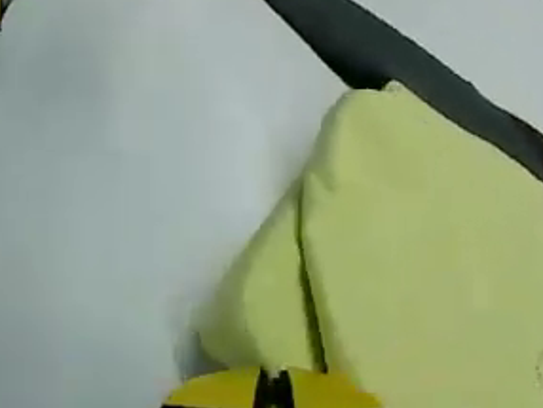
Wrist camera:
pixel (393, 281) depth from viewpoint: 168 mm
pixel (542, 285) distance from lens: 212 mm
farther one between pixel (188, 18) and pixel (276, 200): pixel (188, 18)
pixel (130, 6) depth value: 328 mm
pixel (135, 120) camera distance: 240 mm
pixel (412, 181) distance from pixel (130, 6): 297 mm
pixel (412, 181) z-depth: 209 mm
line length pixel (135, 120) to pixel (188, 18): 146 mm
